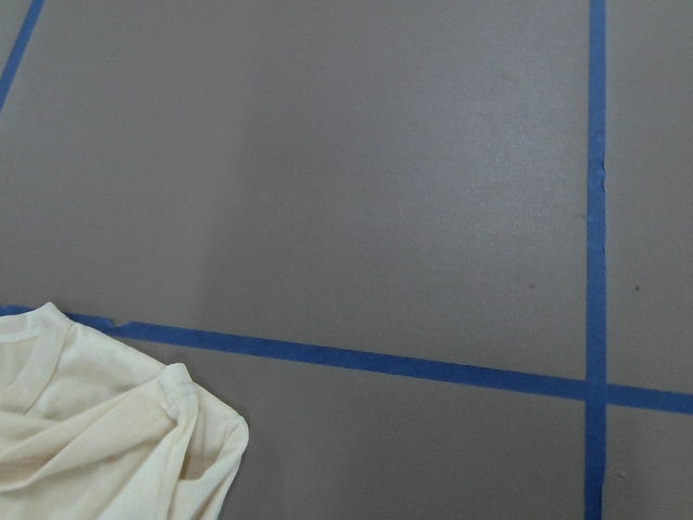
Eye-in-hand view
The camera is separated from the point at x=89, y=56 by 0.35 meters.
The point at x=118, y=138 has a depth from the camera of 0.33 meters.
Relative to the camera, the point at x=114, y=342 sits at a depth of 0.28 meters.
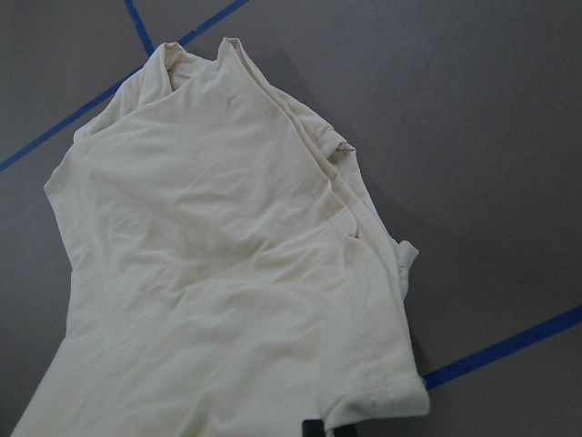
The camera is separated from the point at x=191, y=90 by 0.42 meters.
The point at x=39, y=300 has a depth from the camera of 0.44 meters.
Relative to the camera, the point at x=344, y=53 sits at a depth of 0.39 meters.
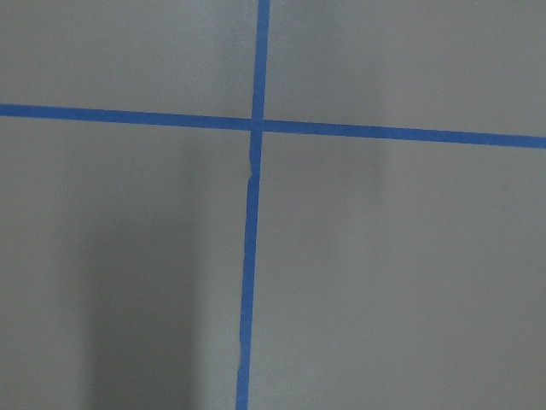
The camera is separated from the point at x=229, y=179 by 0.33 meters.
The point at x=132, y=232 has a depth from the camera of 0.33 meters.
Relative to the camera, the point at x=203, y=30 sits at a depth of 0.33 meters.
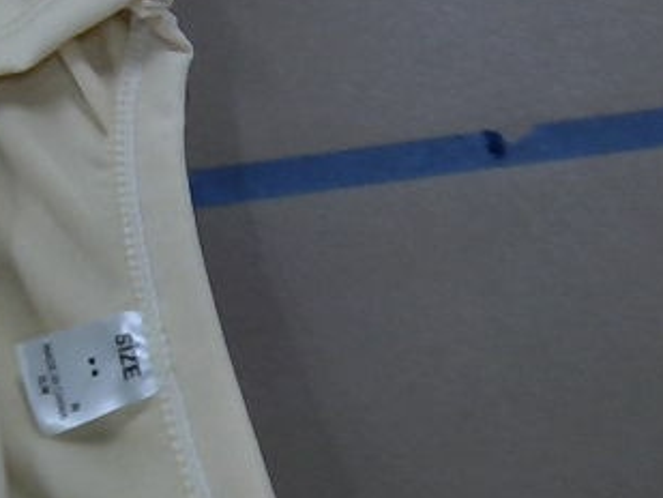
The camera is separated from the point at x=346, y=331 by 0.21 meters.
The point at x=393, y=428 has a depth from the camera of 0.20 meters.
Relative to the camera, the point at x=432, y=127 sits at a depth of 0.24 meters.
